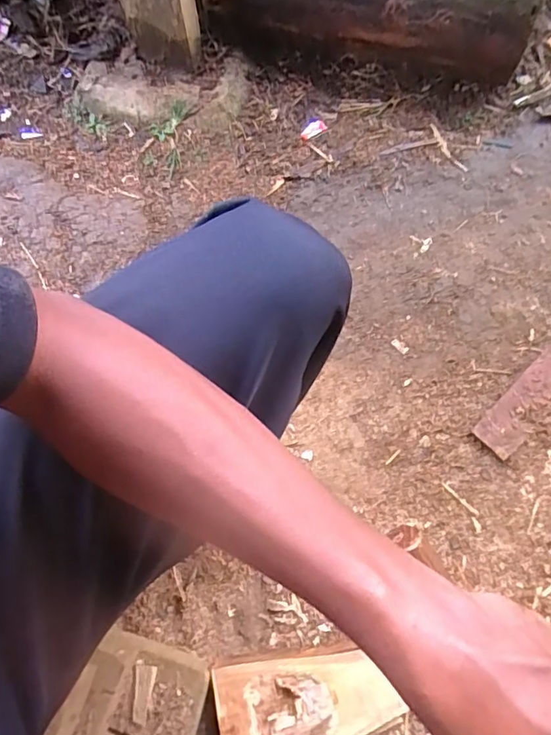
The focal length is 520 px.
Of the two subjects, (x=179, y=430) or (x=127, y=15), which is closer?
(x=179, y=430)

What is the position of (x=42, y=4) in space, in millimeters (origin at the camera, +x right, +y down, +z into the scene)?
(-461, -716, 970)

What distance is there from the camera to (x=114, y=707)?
0.507 m

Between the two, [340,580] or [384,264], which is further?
[384,264]

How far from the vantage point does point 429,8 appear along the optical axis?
30.98 inches

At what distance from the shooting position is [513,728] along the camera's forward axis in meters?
0.211

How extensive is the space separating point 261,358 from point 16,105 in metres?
0.884

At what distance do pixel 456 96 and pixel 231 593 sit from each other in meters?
0.885

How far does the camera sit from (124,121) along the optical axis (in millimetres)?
869

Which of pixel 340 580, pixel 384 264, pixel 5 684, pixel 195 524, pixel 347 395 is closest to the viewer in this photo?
pixel 340 580

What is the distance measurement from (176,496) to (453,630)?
0.424ft

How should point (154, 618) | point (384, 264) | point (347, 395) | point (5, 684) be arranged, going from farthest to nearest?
point (384, 264)
point (347, 395)
point (154, 618)
point (5, 684)

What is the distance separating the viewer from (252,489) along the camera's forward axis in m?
0.229

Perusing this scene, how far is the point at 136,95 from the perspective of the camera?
85.1 centimetres

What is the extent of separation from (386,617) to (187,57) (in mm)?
923

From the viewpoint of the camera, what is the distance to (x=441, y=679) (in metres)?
0.209

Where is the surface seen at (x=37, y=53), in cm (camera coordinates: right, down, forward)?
(-44.9, -59.1, 92.8)

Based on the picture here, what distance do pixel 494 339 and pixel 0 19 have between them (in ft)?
3.496

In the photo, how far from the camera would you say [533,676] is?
22.5cm

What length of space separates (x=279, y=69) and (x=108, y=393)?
0.904m

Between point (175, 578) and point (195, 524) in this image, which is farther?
point (175, 578)

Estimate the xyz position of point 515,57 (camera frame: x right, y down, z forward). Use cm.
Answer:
(38.2, -49.5, 81.8)

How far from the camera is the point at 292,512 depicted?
23.0 centimetres
